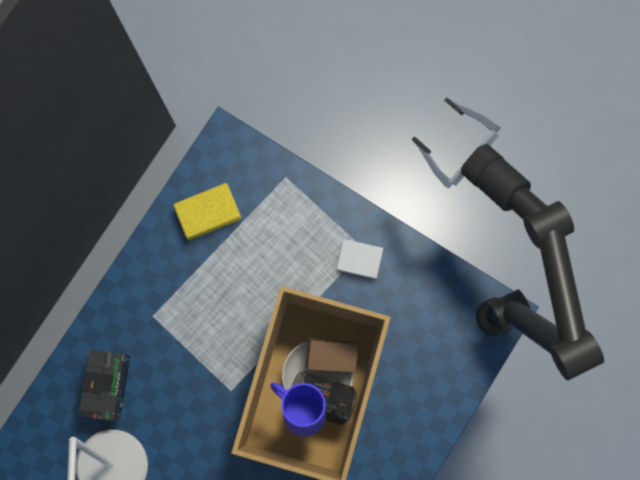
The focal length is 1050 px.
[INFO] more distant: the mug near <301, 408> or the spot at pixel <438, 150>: the spot at pixel <438, 150>
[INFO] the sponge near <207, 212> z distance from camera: 2.04 m
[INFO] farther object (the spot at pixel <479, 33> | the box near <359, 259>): the spot at pixel <479, 33>
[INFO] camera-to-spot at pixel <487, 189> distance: 1.69 m
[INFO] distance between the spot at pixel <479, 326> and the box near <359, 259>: 0.27 m
